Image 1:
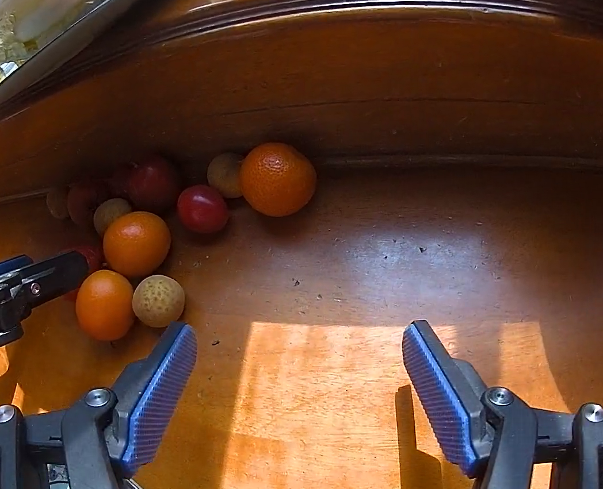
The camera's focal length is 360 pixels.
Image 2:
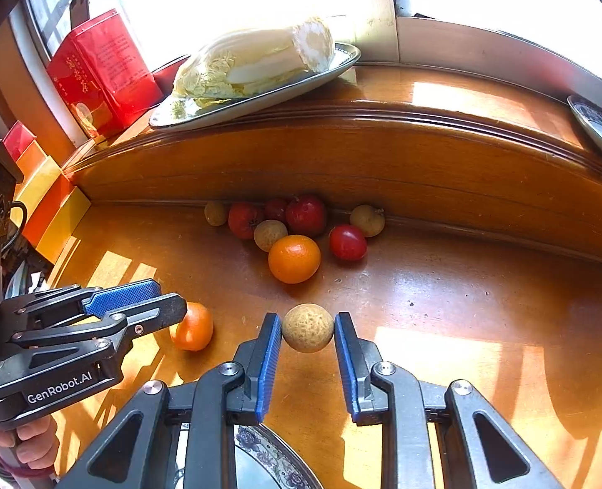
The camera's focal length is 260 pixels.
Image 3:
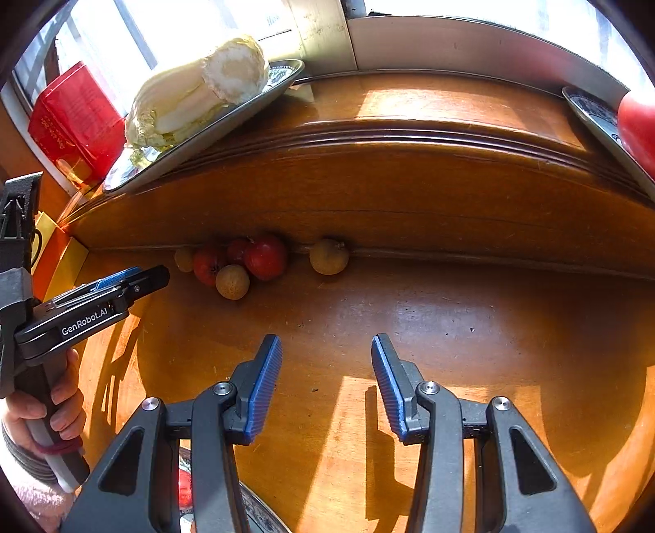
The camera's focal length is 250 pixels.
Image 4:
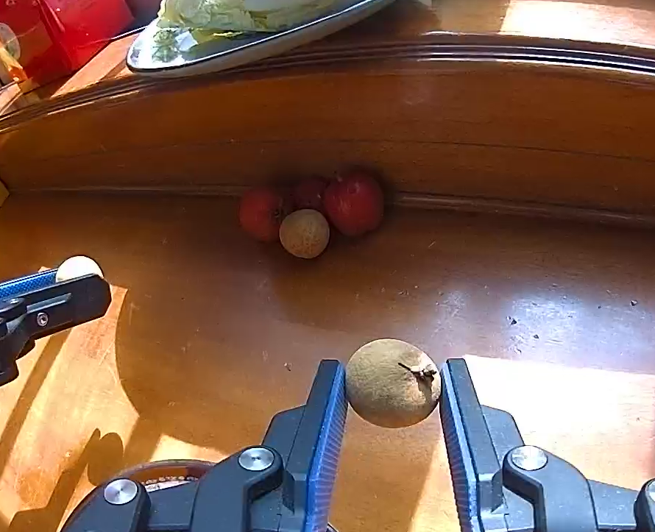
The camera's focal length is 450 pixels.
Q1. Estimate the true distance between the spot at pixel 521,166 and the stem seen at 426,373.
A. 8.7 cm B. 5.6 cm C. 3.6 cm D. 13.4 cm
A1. D

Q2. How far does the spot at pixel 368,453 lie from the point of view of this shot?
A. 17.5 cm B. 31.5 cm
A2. A

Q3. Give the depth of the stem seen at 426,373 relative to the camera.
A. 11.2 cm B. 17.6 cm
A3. A

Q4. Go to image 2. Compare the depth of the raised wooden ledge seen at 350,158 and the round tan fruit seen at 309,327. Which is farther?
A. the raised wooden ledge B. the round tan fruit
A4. A

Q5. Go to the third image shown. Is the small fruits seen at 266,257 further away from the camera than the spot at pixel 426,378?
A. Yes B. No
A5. A

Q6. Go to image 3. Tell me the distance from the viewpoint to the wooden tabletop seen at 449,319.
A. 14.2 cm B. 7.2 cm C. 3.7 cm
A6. A

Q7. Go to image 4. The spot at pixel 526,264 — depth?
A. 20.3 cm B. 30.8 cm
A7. A

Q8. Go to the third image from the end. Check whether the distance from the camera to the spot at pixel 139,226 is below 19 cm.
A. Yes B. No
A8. B

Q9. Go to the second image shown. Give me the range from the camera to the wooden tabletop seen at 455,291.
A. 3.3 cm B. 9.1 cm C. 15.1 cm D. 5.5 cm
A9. C

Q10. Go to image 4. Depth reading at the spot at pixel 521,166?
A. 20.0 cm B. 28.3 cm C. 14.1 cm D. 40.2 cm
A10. A

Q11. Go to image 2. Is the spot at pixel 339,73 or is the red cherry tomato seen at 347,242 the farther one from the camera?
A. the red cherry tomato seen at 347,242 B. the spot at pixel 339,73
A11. A

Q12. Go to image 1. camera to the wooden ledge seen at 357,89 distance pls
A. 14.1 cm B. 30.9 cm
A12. A

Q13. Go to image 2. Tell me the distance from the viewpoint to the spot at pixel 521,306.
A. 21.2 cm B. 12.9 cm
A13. B

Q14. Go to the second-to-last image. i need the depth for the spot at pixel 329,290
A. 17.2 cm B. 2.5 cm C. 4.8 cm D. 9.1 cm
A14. A

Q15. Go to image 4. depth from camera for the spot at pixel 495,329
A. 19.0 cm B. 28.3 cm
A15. A

